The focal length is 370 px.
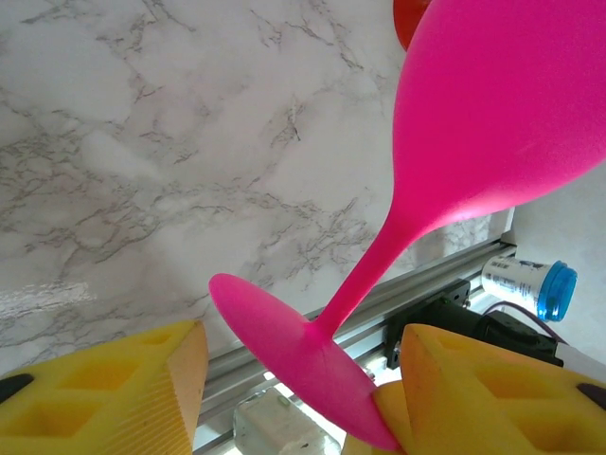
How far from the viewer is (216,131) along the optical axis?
0.229m

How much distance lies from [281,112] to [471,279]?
1.510ft

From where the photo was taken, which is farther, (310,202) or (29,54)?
(310,202)

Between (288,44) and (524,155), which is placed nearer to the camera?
(524,155)

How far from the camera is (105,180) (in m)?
0.193

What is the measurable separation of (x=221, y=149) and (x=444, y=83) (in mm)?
160

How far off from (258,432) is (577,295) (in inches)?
25.27

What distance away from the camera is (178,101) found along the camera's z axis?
0.687 ft

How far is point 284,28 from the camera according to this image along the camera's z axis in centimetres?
24.6

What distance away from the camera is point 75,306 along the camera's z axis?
19.7 cm

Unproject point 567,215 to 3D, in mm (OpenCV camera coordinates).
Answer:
(462, -18, 637)

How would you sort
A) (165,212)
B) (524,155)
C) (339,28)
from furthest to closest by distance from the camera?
(339,28) > (165,212) > (524,155)

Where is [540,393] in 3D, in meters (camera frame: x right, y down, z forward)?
(0.041, 0.029, 0.063)

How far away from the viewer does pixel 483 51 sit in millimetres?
96

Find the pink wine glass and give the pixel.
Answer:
[492,124]

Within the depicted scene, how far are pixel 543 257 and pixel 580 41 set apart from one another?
0.711 m

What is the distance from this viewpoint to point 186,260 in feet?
0.773

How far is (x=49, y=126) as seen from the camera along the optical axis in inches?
6.74
